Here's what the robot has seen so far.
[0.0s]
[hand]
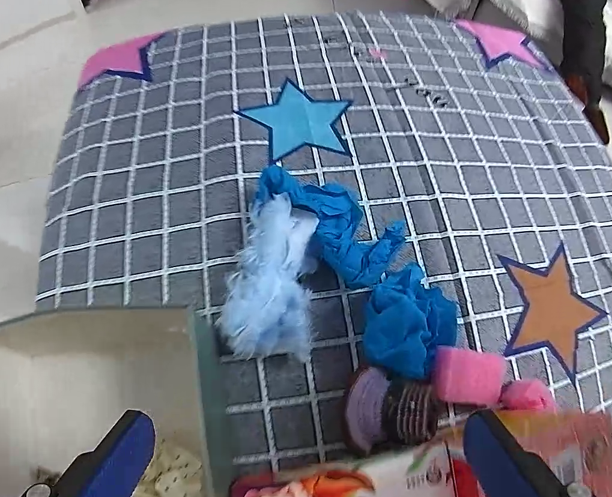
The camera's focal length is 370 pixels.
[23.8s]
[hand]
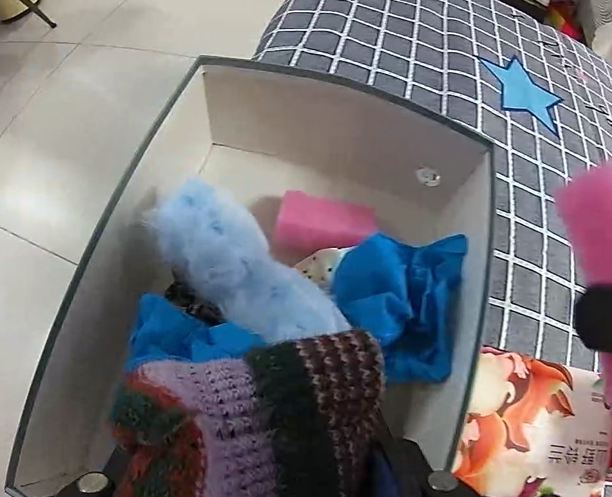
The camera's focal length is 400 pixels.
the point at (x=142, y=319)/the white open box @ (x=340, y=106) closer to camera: the point at (x=142, y=319)
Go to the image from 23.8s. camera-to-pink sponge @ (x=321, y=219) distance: 27.3 cm
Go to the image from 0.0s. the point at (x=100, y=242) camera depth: 32.4 cm
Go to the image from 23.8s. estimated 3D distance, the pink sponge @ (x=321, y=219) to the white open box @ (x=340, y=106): 7.9 cm
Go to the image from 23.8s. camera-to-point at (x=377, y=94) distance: 24.0 cm
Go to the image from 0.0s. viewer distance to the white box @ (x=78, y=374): 27.1 cm
